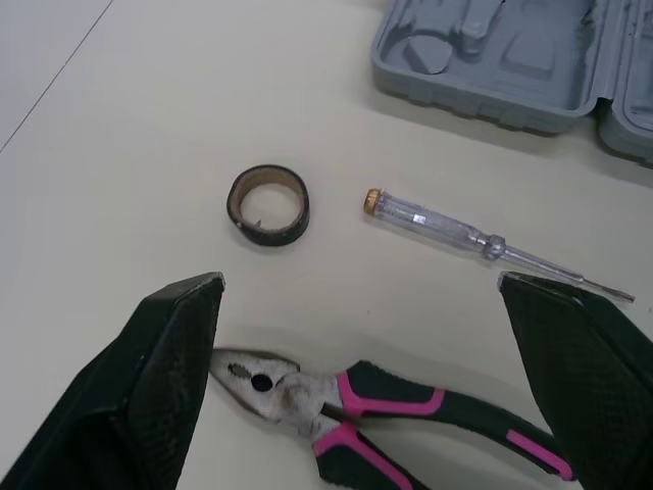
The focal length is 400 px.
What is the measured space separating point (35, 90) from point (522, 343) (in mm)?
298

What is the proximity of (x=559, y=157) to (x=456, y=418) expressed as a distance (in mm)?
147

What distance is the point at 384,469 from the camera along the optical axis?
0.493 ft

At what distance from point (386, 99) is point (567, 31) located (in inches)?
4.69

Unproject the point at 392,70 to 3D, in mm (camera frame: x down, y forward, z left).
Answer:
(-91, 208, -33)

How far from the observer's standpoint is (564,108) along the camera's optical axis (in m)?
0.22

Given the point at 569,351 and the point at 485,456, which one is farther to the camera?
the point at 485,456

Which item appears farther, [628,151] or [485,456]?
[628,151]

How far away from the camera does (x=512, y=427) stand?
0.15m

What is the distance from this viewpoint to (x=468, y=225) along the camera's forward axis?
0.20m

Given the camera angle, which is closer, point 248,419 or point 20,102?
point 248,419

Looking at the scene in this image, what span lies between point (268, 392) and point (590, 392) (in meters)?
0.12

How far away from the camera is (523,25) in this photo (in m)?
0.24

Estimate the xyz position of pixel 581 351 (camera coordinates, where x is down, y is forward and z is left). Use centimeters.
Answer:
(1.9, 7.1, -4.5)

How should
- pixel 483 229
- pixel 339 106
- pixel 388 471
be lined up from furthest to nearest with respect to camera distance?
pixel 339 106 → pixel 483 229 → pixel 388 471

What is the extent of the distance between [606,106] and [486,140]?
2.35 inches

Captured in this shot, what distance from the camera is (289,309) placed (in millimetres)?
190

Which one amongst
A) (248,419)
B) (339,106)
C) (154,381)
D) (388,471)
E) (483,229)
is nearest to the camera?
(154,381)

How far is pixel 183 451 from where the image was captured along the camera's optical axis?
74mm

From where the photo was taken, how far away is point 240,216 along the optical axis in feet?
0.64

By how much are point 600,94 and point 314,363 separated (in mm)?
195

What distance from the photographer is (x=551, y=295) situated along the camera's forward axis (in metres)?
0.08

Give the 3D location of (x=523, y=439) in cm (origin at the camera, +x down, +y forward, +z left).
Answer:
(7.3, 15.1, -7.4)
